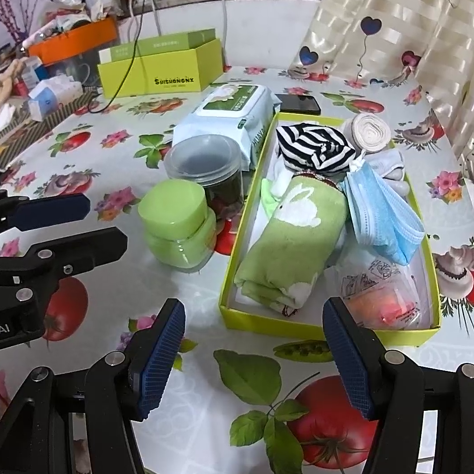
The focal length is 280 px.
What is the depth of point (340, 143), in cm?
23.2
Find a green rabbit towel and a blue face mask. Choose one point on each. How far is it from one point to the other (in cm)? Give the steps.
Green rabbit towel: pixel (281, 267), depth ≈ 18.5 cm
Blue face mask: pixel (385, 223), depth ≈ 16.1 cm
Offset in the image plane ≈ 7.2 cm
Depth offset = 18.5 − 16.1 = 2.4 cm
Distance = √(offset in the image plane² + depth offset²) = √(7.2² + 2.4²) = 7.6 cm
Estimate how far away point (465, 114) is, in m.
0.424
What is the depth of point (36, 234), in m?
0.263
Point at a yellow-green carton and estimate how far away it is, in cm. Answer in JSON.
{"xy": [189, 71], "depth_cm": 48.4}
